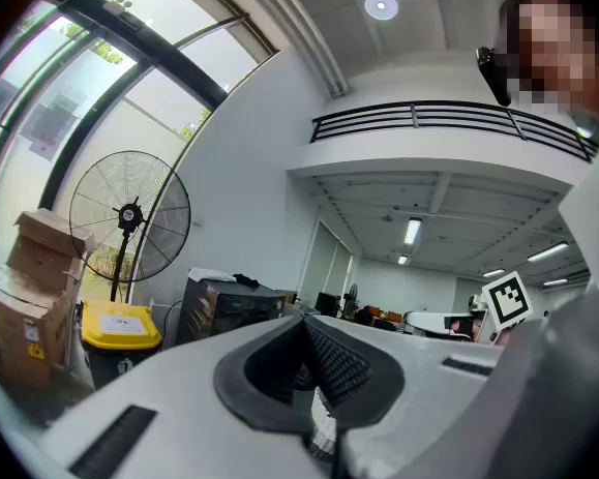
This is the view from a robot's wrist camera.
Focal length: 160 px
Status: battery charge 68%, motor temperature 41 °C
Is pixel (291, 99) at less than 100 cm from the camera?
No
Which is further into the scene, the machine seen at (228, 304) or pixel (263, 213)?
Pixel (263, 213)
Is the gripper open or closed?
It looks closed
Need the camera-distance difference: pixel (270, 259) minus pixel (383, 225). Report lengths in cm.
-126 cm
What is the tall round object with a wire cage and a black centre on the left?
A pedestal fan
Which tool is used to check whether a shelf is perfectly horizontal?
A spirit level
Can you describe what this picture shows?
A wide-angle view past a gripper shows a white indoor workspace with large windows, a standing fan, cardboard boxes, a yellow-lidded bin and a railed upper level.
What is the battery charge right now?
The battery charge is 68%.
